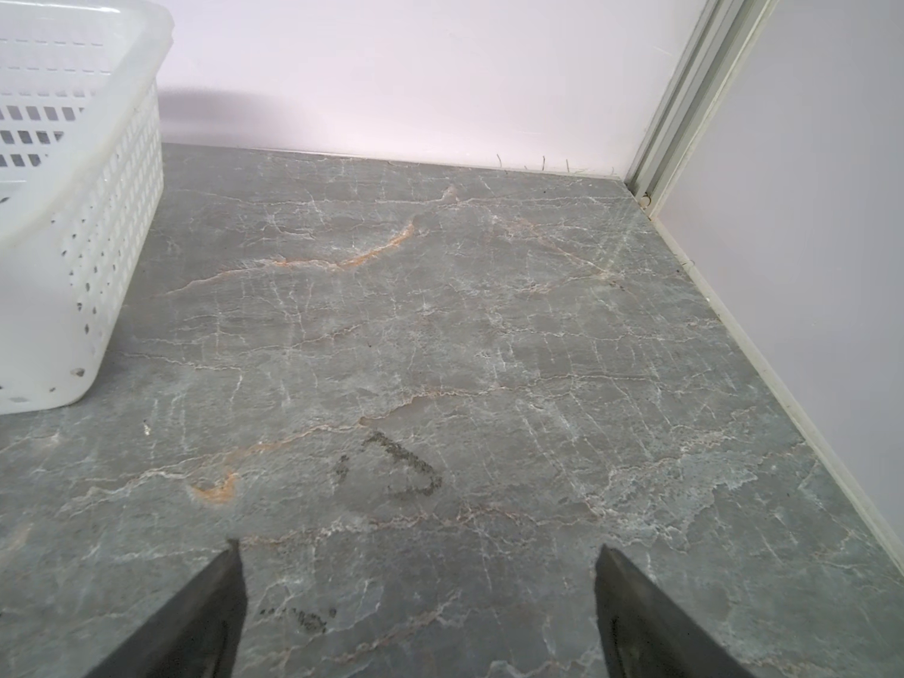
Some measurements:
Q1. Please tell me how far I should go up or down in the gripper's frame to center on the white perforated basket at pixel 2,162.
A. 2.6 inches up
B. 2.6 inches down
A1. A

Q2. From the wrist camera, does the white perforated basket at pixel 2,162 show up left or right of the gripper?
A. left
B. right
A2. A

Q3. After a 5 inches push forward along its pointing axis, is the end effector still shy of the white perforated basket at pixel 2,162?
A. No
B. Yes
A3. B

